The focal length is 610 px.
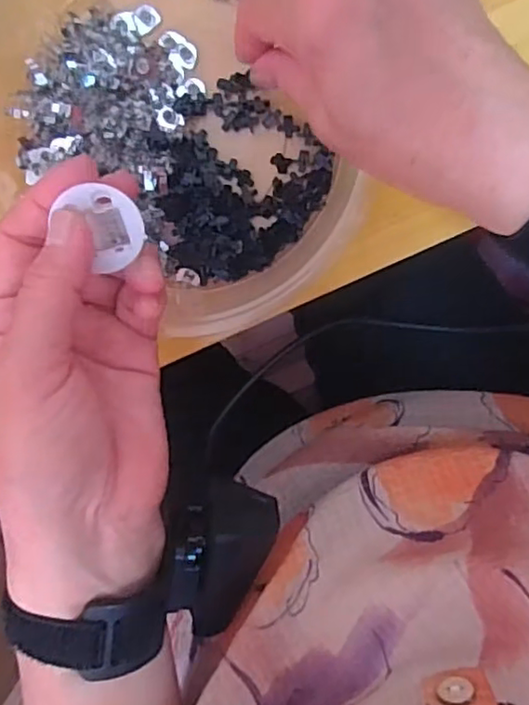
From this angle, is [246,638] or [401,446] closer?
[246,638]

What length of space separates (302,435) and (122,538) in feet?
0.591

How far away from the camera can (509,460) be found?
0.278 metres

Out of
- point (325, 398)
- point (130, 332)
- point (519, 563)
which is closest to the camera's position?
point (519, 563)

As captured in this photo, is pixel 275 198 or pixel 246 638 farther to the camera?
pixel 275 198

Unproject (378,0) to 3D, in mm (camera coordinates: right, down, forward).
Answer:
(35, -109, 181)

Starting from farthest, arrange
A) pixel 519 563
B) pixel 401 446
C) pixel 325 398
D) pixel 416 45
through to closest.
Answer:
pixel 325 398, pixel 401 446, pixel 519 563, pixel 416 45

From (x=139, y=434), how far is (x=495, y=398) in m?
0.216

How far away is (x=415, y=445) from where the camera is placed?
0.330 metres

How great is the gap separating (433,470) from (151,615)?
0.138 m

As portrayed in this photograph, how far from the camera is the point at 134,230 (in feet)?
0.756

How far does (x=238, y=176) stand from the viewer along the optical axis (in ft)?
0.987

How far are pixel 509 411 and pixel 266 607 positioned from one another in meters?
0.178

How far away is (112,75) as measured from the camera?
0.971 feet

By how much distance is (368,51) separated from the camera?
186mm

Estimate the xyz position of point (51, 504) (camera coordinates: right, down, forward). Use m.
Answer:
(-0.070, 0.050, 0.215)

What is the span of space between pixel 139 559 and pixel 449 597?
121mm

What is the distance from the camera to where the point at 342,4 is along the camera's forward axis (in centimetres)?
18.2

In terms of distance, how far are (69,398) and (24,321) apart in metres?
0.030

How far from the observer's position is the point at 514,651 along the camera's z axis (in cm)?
22.7

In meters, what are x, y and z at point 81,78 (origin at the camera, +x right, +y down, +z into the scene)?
(-0.087, -0.132, 0.295)

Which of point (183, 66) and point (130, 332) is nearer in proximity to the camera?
point (130, 332)

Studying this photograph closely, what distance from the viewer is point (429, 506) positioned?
0.283 meters
